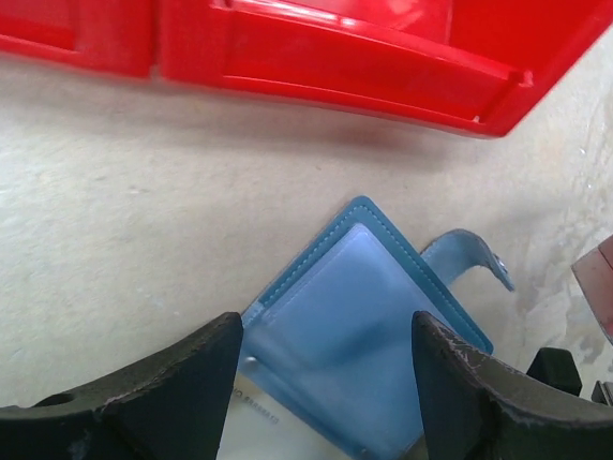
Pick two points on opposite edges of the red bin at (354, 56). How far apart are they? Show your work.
Real size ≈ 14.2 cm
Opposite edges: (61, 64), (573, 64)
Apparent size = 573 − 61 = 512 px
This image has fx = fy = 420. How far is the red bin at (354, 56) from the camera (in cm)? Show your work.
Distance from the camera = focal length × real size / apparent size = 420 × 14.2 / 512 = 11.6 cm
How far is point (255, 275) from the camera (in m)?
0.156
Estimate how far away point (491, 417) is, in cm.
7.1
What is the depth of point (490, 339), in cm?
21.2
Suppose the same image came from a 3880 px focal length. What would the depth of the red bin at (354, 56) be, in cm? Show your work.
Distance from the camera = focal length × real size / apparent size = 3880 × 14.2 / 512 = 107.6 cm
